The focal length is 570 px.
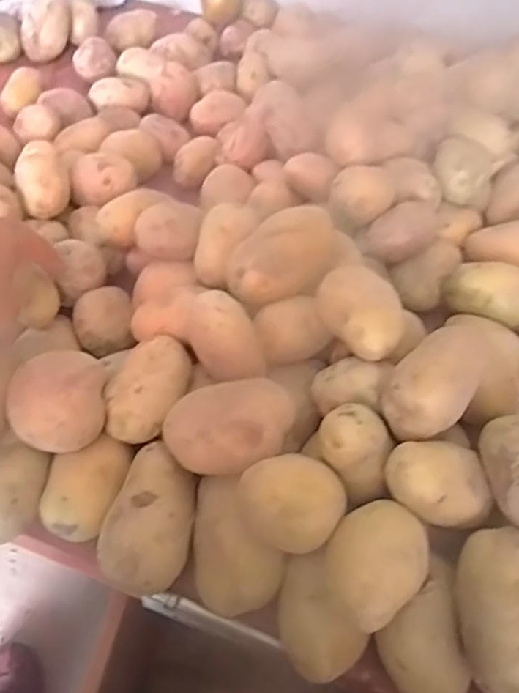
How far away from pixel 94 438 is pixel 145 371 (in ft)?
0.185

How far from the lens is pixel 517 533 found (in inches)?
12.28

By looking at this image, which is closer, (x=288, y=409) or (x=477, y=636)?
(x=477, y=636)

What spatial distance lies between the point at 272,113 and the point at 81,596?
635mm

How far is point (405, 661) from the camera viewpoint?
0.985 feet

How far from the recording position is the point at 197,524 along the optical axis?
35.5 centimetres

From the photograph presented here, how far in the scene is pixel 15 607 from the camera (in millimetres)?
714

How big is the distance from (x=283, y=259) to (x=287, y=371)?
8.1cm

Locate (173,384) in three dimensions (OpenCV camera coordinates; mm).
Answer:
(-58, 27, 380)

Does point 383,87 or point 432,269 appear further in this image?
point 383,87

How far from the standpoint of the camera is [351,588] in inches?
11.07

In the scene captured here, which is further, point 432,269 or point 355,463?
point 432,269

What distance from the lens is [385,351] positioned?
1.199 feet

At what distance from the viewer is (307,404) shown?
0.399 metres

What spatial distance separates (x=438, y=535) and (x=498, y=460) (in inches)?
2.87

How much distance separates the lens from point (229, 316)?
38.5 centimetres

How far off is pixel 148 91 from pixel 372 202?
32.9 centimetres

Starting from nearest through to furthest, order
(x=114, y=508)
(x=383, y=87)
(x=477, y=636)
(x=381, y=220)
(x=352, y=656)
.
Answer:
(x=477, y=636)
(x=352, y=656)
(x=114, y=508)
(x=381, y=220)
(x=383, y=87)

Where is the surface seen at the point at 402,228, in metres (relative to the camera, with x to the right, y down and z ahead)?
(0.119, -0.096, 0.492)

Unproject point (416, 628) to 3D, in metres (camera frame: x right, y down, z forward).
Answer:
(0.088, 0.158, 0.304)

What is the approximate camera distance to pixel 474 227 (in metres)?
0.566

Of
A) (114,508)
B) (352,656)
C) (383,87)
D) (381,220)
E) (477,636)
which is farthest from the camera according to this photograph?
(383,87)

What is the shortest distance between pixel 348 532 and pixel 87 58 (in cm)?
64.8
